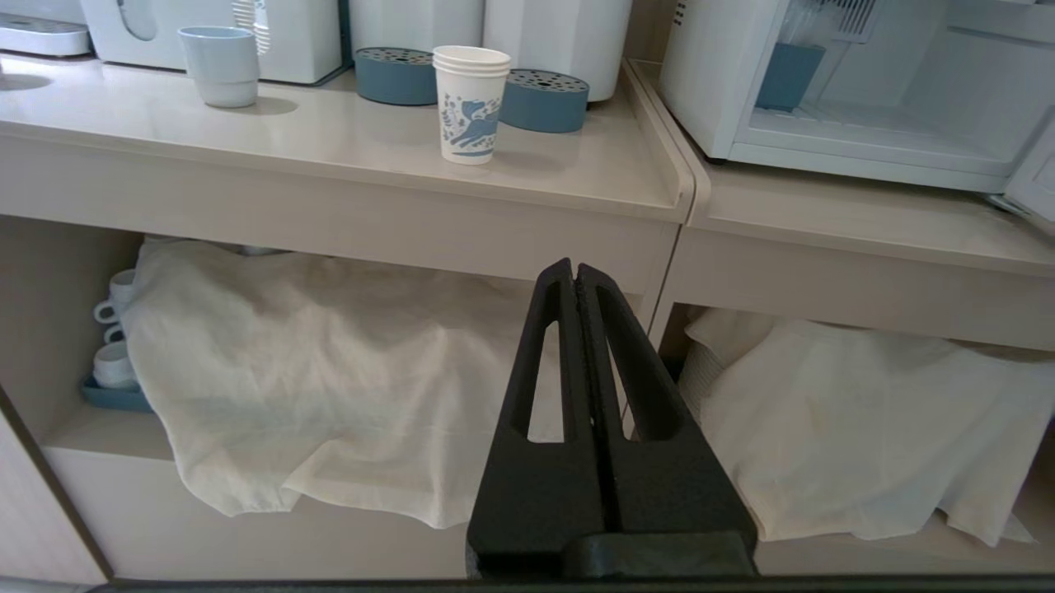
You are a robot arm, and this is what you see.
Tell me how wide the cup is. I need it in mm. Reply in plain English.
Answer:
The width of the cup is 60 millimetres.
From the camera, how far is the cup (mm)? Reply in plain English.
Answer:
The depth of the cup is 504 millimetres.
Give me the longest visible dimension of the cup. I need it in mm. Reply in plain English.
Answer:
The true length of the cup, not its pixel size, is 114 millimetres.
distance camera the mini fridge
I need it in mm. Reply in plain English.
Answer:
In this image, the depth of the mini fridge is roughly 585 millimetres.
